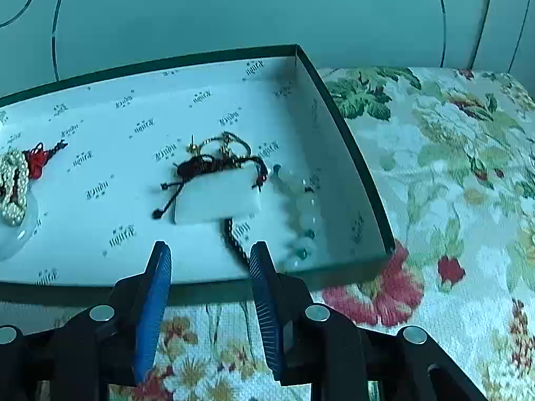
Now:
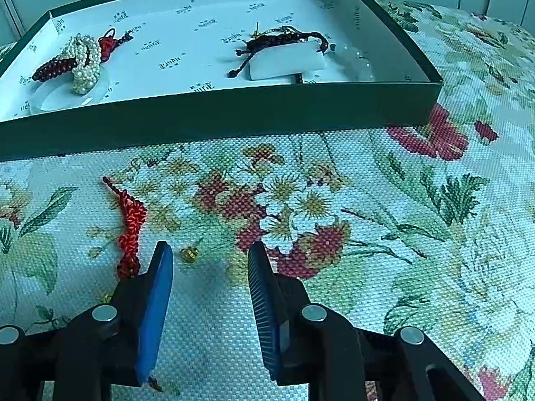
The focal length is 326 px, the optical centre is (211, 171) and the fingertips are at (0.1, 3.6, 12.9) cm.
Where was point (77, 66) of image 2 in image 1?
[5, 196]
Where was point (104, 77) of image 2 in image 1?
[33, 208]
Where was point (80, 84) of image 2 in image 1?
[9, 217]
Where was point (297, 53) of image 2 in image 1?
[230, 187]
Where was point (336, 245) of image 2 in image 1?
out of view
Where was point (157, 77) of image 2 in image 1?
[82, 211]
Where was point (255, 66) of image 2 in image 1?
[182, 206]
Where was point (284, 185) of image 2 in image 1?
[194, 369]
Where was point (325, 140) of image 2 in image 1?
[245, 314]
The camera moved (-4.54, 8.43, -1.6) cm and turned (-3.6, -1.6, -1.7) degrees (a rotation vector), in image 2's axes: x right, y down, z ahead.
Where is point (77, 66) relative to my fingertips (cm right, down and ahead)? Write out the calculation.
Same point in image 1: (5, 196)
Lens distortion: too large to triangulate
Estimated depth: about 23.0 cm
Right of the camera: about -10.4 cm
Down from the camera: about -8.2 cm
From the fingertips = (right, down, depth) - fingertips = (-10.4, -8.2, 23.0) - (0.1, 3.6, 12.9) = (-10.5, -11.8, 10.1) cm
Would the fingertips close on that exact spot? no
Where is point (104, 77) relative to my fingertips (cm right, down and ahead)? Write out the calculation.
Same point in image 1: (33, 208)
Lens distortion: too large to triangulate
Estimated depth: about 23.4 cm
Right of the camera: about -8.2 cm
Down from the camera: about -7.2 cm
From the fingertips = (right, down, depth) - fingertips = (-8.2, -7.2, 23.4) - (0.1, 3.6, 12.9) = (-8.3, -10.8, 10.5) cm
Would the fingertips close on that exact spot? no
